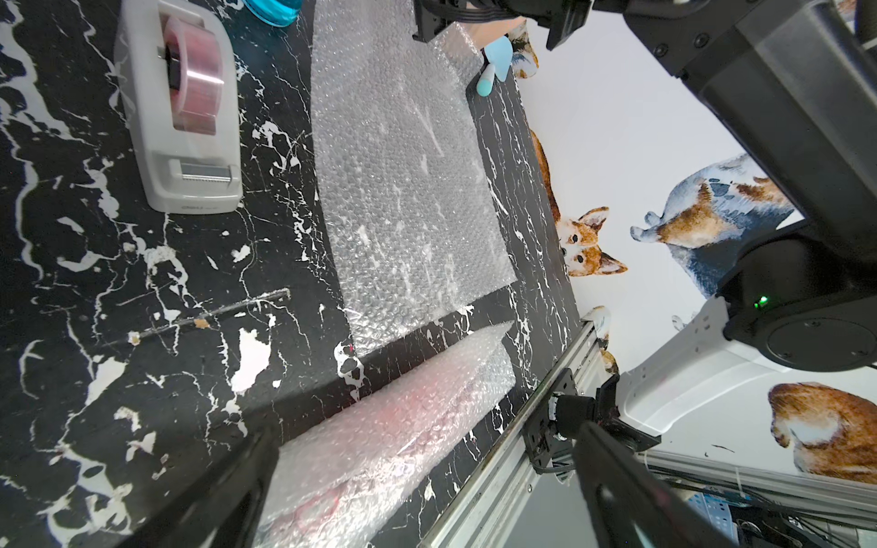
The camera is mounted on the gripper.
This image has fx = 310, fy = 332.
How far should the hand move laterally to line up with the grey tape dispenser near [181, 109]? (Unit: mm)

left by 147

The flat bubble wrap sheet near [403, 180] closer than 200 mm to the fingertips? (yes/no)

No

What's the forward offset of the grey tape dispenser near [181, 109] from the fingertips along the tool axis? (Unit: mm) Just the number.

141

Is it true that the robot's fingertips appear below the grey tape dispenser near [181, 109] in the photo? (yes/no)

Yes

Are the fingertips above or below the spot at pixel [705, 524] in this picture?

Above

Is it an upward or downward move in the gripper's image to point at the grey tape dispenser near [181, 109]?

up

